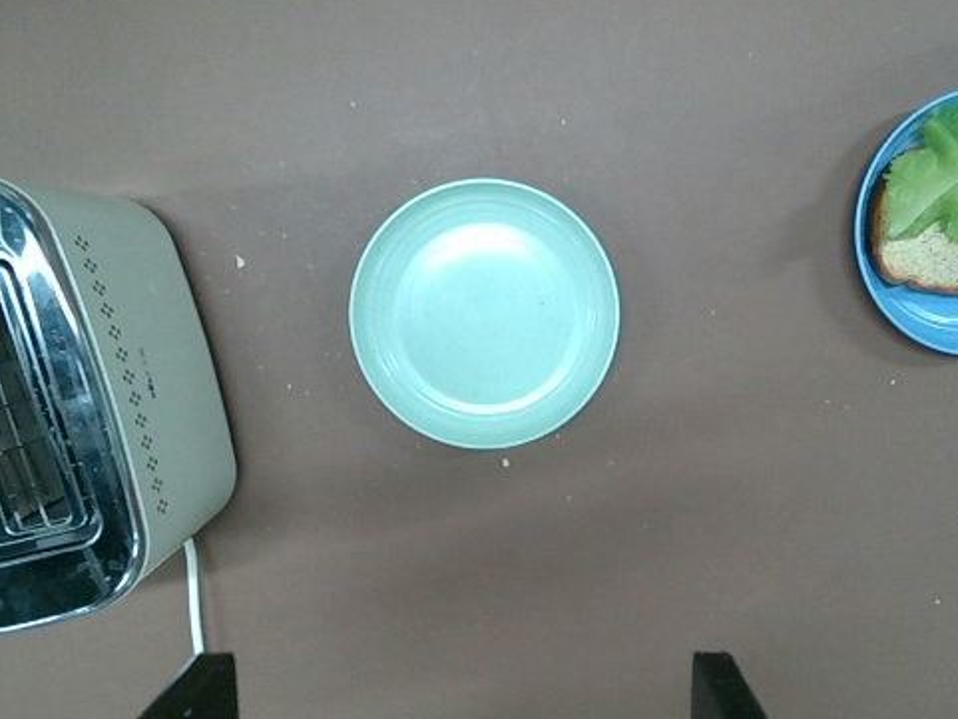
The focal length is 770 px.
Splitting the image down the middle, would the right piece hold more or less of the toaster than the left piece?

Less.

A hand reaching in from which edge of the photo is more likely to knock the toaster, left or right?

Left.

